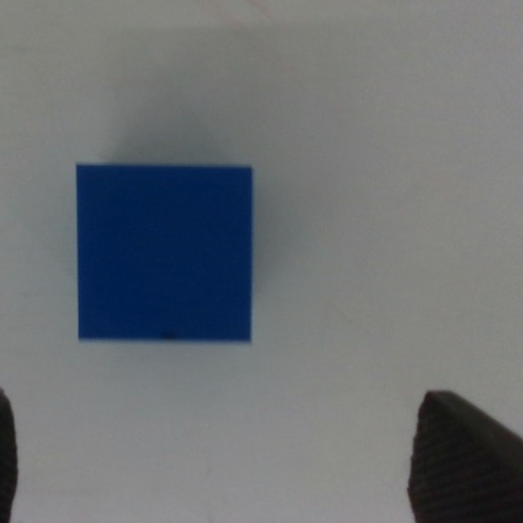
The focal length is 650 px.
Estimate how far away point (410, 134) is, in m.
0.24
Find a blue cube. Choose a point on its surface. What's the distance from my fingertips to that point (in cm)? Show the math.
Where the fingertips would meet: at (211, 442), depth: about 11.9 cm
Blue cube: at (161, 212), depth: about 18.8 cm
Ahead = object depth - fingertip depth = 18.8 - 11.9 = 6.9 cm
Right of the fingertips: about -1.0 cm
Down from the fingertips: about -4.7 cm
Distance = sqrt(ahead^2 + right^2 + down^2) = sqrt(6.9^2 + (-1.0)^2 + (-4.7)^2) = 8.4 cm
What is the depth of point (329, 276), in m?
0.24
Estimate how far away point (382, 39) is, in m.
0.23
